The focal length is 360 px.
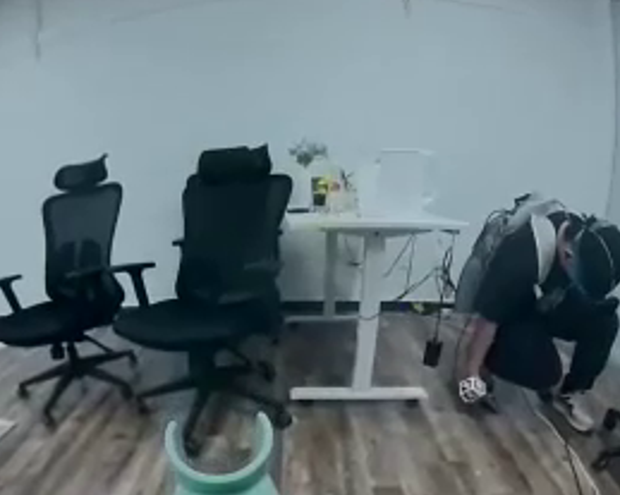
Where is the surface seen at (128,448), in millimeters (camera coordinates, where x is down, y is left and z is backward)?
(719, 672, -1077)

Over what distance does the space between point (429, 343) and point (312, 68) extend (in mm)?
1899

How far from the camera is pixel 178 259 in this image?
257.2 cm

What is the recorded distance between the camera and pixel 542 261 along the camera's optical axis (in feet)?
4.506

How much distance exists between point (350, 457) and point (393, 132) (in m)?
2.047

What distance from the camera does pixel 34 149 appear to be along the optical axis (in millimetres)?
2360

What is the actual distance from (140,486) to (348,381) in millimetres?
1074

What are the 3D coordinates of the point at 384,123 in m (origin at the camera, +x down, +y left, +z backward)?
(-0.809, -0.480, -2.489)

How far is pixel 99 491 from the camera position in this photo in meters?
0.845

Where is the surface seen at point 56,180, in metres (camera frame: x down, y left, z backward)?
(-0.449, 1.298, -1.715)

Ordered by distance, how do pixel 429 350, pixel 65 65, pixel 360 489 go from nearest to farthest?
1. pixel 360 489
2. pixel 429 350
3. pixel 65 65

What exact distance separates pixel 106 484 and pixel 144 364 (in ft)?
3.071

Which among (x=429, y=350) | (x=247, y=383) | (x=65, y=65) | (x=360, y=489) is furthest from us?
(x=65, y=65)

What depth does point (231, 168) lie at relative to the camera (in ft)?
5.544

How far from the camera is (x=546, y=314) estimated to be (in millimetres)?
1418

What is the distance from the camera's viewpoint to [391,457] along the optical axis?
3.700 ft

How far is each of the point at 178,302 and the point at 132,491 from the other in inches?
31.78

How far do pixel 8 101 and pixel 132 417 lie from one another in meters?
2.641

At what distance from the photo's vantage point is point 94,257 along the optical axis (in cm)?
160.9

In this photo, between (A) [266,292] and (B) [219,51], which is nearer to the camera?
(A) [266,292]

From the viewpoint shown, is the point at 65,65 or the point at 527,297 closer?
the point at 527,297

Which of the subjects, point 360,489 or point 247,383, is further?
point 247,383

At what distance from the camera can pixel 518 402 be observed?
5.053 feet
